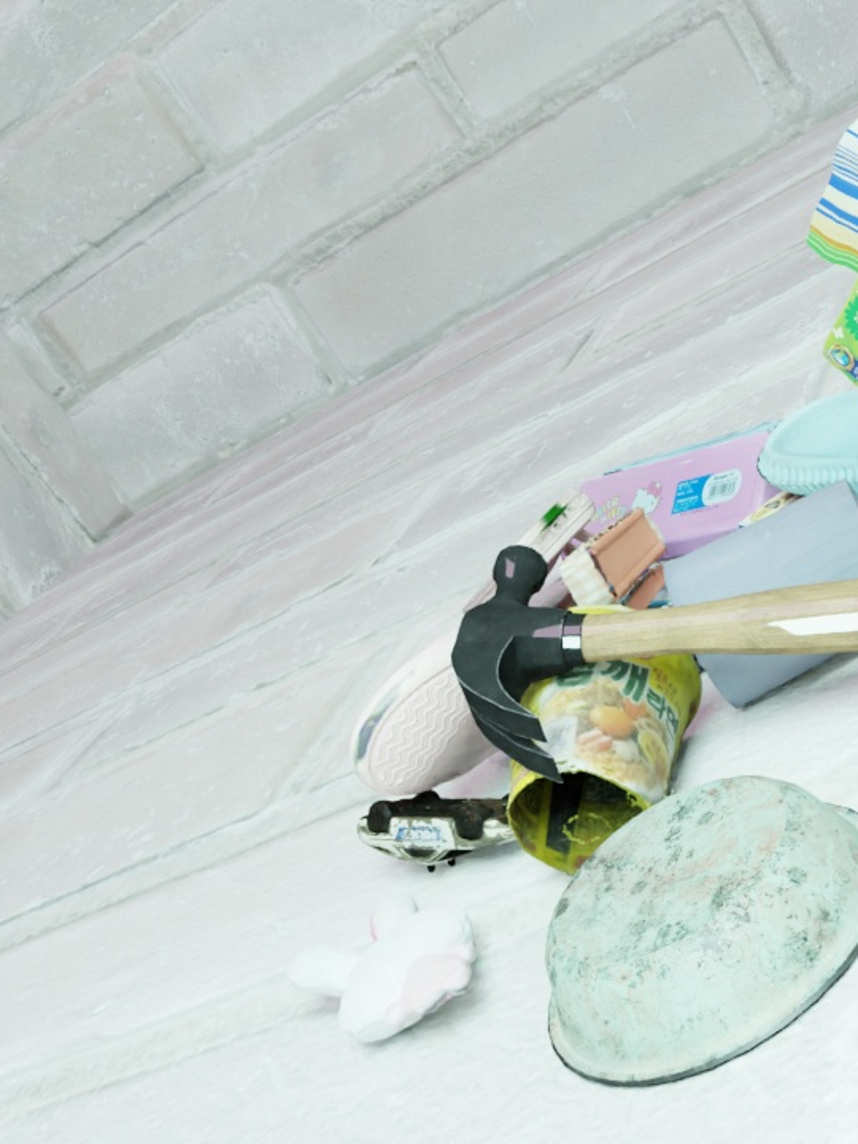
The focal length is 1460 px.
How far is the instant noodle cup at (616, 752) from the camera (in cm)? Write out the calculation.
Edge pixels: (575, 669), (575, 873)
Actual span ≈ 9.9 cm
Span in the image = 873 − 669 = 204 px
Distance from the camera = focal length × actual span / span in the image = 1460 × 9.9 / 204 = 70.9 cm
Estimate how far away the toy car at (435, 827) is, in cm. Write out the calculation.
Edge pixels: (359, 839), (506, 813)
Actual span ≈ 7.9 cm
Span in the image = √((506 − 359)² + (839 − 813)²) = 149 px
Distance from the camera = focal length × actual span / span in the image = 1460 × 7.9 / 149 = 77.4 cm
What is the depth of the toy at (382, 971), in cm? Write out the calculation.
Edge pixels: (337, 1014), (472, 927)
Actual span ≈ 7.4 cm
Span in the image = √((472 − 337)² + (1014 − 927)²) = 161 px
Distance from the camera = focal length × actual span / span in the image = 1460 × 7.4 / 161 = 67.1 cm
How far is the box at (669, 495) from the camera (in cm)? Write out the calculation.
Edge pixels: (582, 538), (767, 481)
Actual span ≈ 13.9 cm
Span in the image = √((767 − 582)² + (538 − 481)²) = 194 px
Distance from the camera = focal length × actual span / span in the image = 1460 × 13.9 / 194 = 104.6 cm
